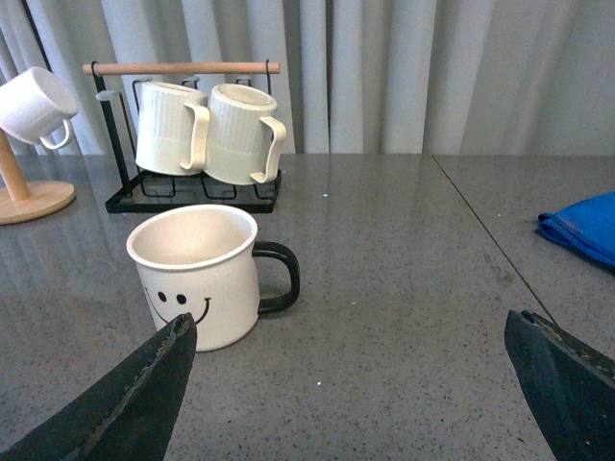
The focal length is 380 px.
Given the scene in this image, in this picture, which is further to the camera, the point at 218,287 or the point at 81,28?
the point at 81,28

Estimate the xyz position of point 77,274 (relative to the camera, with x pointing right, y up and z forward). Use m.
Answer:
(-0.242, -0.041, 0.398)

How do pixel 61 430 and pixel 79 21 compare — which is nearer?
pixel 61 430

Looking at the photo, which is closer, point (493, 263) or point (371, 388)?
point (371, 388)

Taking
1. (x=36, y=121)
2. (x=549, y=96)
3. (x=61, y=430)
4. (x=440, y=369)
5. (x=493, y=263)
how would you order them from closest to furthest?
(x=61, y=430), (x=440, y=369), (x=493, y=263), (x=36, y=121), (x=549, y=96)

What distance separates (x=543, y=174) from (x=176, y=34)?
66.4 cm

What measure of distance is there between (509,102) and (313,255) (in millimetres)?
541

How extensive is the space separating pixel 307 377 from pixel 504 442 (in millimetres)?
132

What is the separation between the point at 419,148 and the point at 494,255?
37.8 cm

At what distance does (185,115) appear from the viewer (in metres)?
0.45

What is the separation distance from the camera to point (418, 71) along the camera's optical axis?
0.66 m

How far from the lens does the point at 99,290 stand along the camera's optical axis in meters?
0.37

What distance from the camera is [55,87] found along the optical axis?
489mm

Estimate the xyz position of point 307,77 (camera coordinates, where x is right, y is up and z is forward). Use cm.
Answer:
(-0.2, 28.1, 67.9)

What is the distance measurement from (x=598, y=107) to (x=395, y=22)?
408 mm

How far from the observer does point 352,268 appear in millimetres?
400

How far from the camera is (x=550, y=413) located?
0.08 m

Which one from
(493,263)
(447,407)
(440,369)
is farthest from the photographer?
(493,263)

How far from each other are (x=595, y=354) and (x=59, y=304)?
404mm

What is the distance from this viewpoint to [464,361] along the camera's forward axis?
28.9cm

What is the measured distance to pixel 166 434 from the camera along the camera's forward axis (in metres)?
0.09

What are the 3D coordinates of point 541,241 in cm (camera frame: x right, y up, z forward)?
(27.1, -0.7, 44.1)

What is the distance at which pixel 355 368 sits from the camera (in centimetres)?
28.6
